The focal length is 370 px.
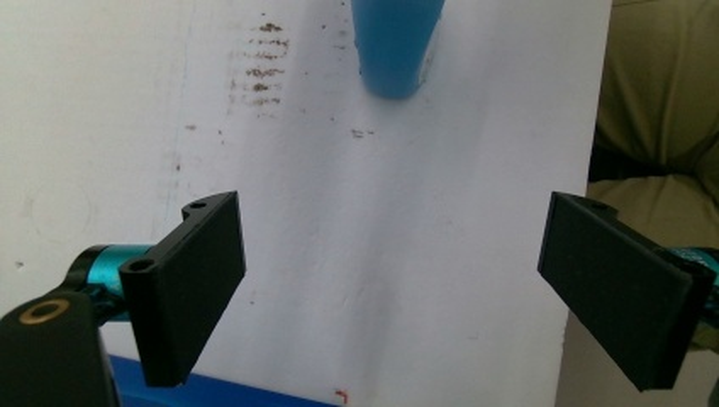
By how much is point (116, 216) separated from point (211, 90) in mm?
121

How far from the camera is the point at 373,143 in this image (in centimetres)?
26.3

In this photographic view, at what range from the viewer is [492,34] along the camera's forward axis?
0.257 m

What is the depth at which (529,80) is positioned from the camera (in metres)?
0.255

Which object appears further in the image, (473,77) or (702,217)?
(702,217)

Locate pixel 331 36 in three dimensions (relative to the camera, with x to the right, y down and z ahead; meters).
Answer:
(-0.020, -0.121, 0.266)

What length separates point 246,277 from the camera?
0.885ft

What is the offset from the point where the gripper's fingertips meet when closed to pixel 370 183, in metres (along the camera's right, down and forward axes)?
(-0.002, -0.021, 0.149)

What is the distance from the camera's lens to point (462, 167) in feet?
0.846

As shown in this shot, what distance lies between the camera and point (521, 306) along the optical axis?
254 mm

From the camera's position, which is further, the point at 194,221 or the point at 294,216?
the point at 294,216

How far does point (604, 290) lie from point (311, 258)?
0.677 ft

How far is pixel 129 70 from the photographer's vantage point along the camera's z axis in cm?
27.9

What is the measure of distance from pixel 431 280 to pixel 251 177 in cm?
14.9

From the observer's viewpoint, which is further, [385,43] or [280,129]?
[280,129]

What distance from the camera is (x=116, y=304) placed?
0.073 metres

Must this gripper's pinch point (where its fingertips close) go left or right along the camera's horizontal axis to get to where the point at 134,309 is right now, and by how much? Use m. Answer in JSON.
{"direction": "left", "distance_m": 0.051}

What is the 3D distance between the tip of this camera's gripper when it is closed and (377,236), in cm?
14.9

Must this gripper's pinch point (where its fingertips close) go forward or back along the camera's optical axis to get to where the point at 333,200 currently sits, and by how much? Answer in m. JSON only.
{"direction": "forward", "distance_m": 0.151}

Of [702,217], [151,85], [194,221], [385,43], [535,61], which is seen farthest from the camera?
[702,217]

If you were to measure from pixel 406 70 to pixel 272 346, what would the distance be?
8.28 inches

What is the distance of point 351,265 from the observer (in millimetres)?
263

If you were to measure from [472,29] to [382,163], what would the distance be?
113mm

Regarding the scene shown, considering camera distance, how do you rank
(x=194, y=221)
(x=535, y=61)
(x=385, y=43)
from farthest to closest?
(x=535, y=61)
(x=385, y=43)
(x=194, y=221)

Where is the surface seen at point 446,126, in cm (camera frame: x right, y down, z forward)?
(6.1, -5.4, 25.9)

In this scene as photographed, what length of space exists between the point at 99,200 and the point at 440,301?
0.267 m

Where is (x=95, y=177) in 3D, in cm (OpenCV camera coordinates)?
(-20.3, -2.0, 28.1)
